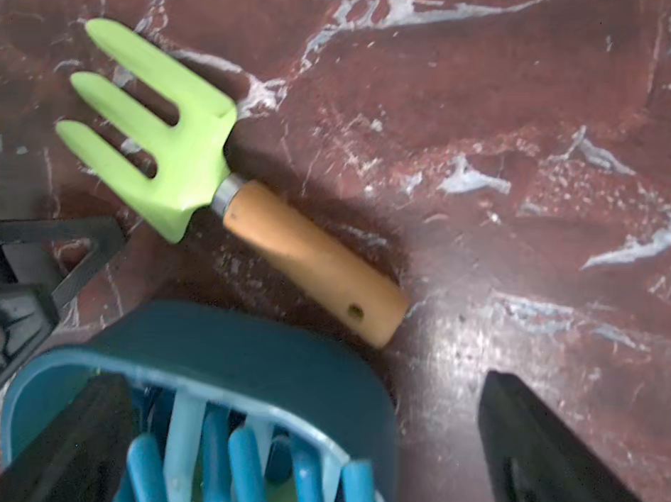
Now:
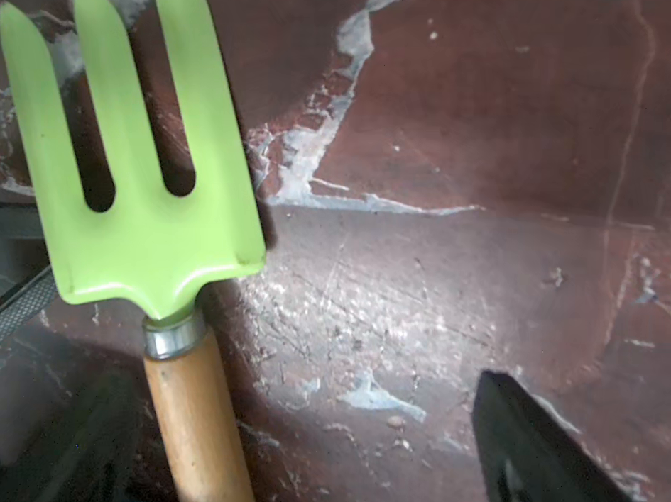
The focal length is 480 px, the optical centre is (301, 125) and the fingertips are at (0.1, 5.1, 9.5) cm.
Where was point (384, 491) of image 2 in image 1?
[477, 269]
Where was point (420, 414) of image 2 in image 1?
[506, 186]
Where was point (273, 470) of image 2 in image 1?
[384, 267]
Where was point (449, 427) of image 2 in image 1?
[530, 193]
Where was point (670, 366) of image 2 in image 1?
out of view
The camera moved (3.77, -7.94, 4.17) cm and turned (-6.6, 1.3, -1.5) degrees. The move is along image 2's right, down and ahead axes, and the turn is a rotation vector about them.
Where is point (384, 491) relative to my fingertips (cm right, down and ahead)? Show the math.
Same point in image 1: (477, 269)
Lens distortion: small
With the camera's turn undone = (477, 269) rotated by (6.6, -1.3, 1.5) degrees = (457, 214)
Shift in y = 214 - 491 = -277 px
Pixels from centre = 214 - 125 = 89 px
Depth = (focal length * move down - pixels from centre * move ahead) / shift = (480 * (-7.94) - 89 * 4.17) / (-277) = (-3811.2 - 371.13) / (-277) = -4182.33 / (-277) = 15.1 cm
Right of the camera ≈ 2.6 cm
Down from the camera ≈ 10.8 cm
Offset = (right, down, depth) - fingertips = (2.6, 10.8, 15.1) - (0.1, 5.1, 9.5) = (2.5, 5.7, 5.6) cm
Between the fingers? no
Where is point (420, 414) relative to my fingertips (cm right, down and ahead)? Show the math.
Same point in image 1: (506, 186)
Lens distortion: small
With the camera's turn undone = (506, 186) rotated by (6.6, -1.3, 1.5) degrees = (491, 135)
Shift in y = 135 - 414 = -279 px
Pixels from centre = 135 - 125 = 10 px
Depth = (focal length * move down - pixels from centre * move ahead) / shift = (480 * (-7.94) - 10 * 4.17) / (-279) = (-3811.2 - 41.7) / (-279) = -3852.9 / (-279) = 13.8 cm
Right of the camera ≈ 3.5 cm
Down from the camera ≈ 7.8 cm
Offset = (right, down, depth) - fingertips = (3.5, 7.8, 13.8) - (0.1, 5.1, 9.5) = (3.4, 2.7, 4.3) cm
Between the fingers? no
